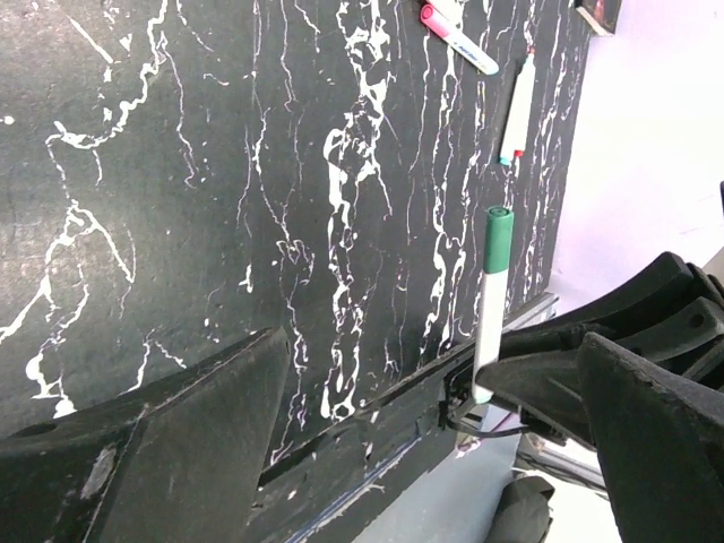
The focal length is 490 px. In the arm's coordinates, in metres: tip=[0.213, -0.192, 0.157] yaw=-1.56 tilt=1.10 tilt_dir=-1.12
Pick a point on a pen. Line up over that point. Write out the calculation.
Pen: pixel (499, 226)
Where the gripper would land: (144, 243)
Gap right in the picture ≈ 0.083 m
Gap up in the picture ≈ 0.004 m
Picture right, in the arm's axes = (cos(yaw), sin(yaw)) = (cos(-1.56), sin(-1.56)) = (0.011, -1.000)
Picture up, in the arm's axes = (-sin(yaw), cos(yaw)) = (1.000, 0.011)
Move = gap right × picture right + gap up × picture up = 0.083 × (0.011, -1.000) + 0.004 × (1.000, 0.011) = (0.005, -0.083) m
New position = tip + move = (0.213, -0.192) + (0.005, -0.083) = (0.218, -0.275) m
Distance to move = √(0.005² + (-0.083)²) = 0.083 m
Lined up to begin with (within 0.02 m)? 0.083 ≥ 0.02, so no
